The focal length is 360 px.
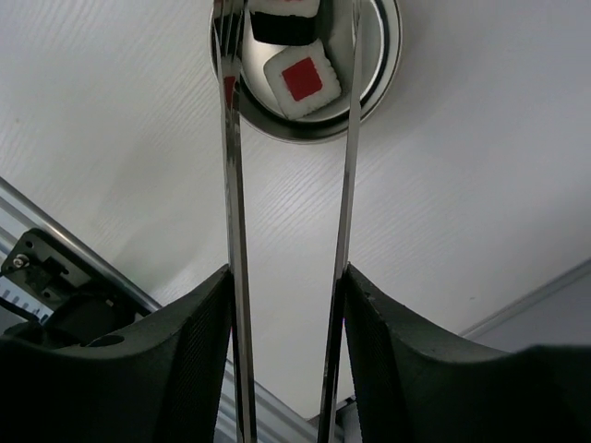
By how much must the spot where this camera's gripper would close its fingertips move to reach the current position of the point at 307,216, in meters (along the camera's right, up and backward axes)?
(0.014, 0.027, -0.153)

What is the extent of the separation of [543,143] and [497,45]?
0.078 metres

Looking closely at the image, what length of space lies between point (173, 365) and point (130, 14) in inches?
10.53

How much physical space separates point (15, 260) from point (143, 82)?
0.226 metres

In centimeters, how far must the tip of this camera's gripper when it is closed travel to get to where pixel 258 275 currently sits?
18.7

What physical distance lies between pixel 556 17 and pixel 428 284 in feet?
0.692

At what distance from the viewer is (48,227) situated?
33.3cm

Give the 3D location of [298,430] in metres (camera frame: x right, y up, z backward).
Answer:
(0.004, -0.237, -0.413)

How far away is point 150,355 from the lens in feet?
0.215

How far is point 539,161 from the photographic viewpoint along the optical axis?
26.4 cm

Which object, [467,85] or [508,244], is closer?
[467,85]

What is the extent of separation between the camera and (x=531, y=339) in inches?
12.52

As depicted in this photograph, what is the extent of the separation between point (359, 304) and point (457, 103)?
200 millimetres

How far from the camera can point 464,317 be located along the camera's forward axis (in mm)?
328

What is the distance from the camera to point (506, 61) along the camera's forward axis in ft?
0.786

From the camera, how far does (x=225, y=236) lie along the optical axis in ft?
1.046

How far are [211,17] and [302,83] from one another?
3.23 inches

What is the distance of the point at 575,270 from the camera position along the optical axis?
0.977 ft

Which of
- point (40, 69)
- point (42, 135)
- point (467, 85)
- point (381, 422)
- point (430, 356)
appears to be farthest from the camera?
point (42, 135)

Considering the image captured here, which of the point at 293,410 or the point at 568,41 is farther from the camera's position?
the point at 293,410

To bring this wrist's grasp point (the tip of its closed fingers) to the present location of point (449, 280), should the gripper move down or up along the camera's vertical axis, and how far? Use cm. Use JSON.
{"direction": "down", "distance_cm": 2.8}

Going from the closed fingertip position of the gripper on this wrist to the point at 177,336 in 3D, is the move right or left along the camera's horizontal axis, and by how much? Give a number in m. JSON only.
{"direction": "left", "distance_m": 0.022}

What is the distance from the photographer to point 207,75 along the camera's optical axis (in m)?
0.264

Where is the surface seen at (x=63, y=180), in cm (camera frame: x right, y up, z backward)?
(-20.2, 3.9, -31.2)

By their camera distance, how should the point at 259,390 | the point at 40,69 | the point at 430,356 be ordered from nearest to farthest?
the point at 430,356 < the point at 40,69 < the point at 259,390

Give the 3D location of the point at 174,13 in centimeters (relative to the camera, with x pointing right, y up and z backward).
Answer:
(-8.4, 14.7, -24.8)
